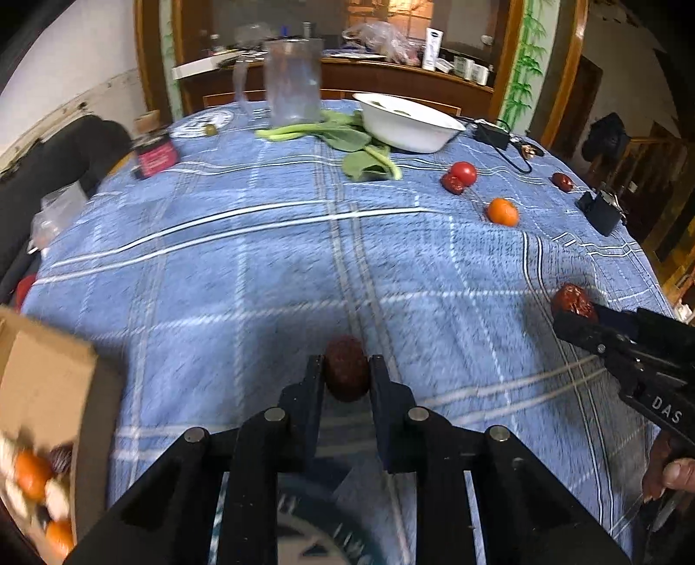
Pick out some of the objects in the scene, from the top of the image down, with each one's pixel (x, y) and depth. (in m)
- clear plastic pitcher: [292, 69], 0.251 m
- white bowl: [398, 122], 0.258 m
- black power adapter: [485, 132], 0.381 m
- green leafy vegetable: [342, 137], 0.303 m
- small jar: [154, 149], 0.233 m
- green leafy vegetable: [373, 162], 0.275 m
- red cherry tomato: [465, 171], 0.258 m
- orange fruit: [501, 211], 0.217 m

